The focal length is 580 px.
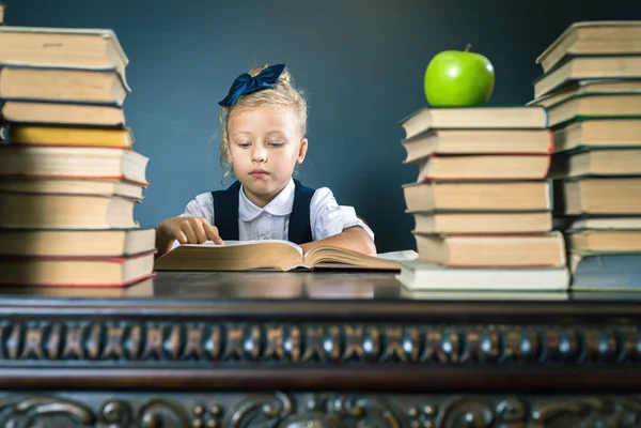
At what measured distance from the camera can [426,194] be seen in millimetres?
663

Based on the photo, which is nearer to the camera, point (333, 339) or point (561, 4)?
point (333, 339)

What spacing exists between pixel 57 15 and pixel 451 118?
2.66 m

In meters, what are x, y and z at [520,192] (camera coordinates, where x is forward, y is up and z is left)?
(0.64, 0.02, -0.22)

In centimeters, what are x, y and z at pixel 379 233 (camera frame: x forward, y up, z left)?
(295, -10, -30)

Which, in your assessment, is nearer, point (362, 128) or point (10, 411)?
point (10, 411)

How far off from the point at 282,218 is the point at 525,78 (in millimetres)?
1417

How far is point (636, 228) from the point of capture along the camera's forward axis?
0.65 m

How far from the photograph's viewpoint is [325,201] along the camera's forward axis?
2404 millimetres

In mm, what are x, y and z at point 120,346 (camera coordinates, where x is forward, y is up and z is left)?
(525, -119, 180)

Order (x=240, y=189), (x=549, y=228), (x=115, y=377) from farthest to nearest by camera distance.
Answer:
(x=240, y=189) > (x=549, y=228) > (x=115, y=377)

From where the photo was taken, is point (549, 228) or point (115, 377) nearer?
point (115, 377)

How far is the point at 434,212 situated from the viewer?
64 centimetres

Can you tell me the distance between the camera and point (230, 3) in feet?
9.26

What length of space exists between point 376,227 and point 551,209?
2.27 metres

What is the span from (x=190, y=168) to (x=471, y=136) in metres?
2.37

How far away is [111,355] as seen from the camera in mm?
526

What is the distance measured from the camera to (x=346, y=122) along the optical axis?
2.86 meters

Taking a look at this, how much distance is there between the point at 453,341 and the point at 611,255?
248 mm

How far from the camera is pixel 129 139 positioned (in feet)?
2.21

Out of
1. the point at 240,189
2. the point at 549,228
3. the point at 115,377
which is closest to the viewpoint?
the point at 115,377

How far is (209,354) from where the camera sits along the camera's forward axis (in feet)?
1.73

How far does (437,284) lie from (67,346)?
1.21 ft
